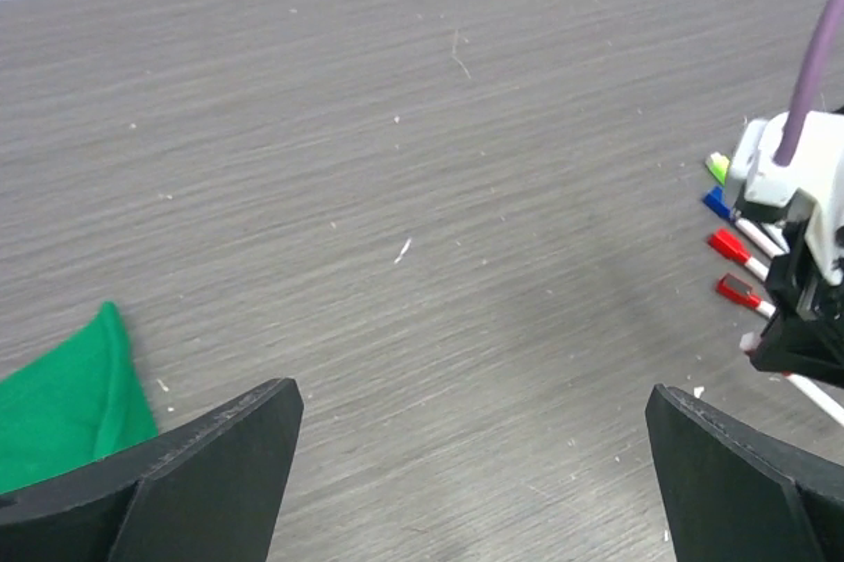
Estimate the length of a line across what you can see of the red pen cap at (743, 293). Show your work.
Actual size ~ 3.6 cm
Edge pixels: (719, 281), (760, 302)
Size in pixels = sqrt((760 - 719)**2 + (302 - 281)**2) = 46 px
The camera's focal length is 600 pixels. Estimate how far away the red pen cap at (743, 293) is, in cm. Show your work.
Distance from the camera = focal length * actual size / size in pixels = 600 * 3.6 / 46 = 47.0 cm
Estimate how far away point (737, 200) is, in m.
0.279
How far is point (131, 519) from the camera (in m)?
0.077
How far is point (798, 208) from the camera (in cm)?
26.6
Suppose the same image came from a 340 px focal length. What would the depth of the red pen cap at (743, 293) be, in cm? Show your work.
Distance from the camera = focal length * actual size / size in pixels = 340 * 3.6 / 46 = 26.6 cm
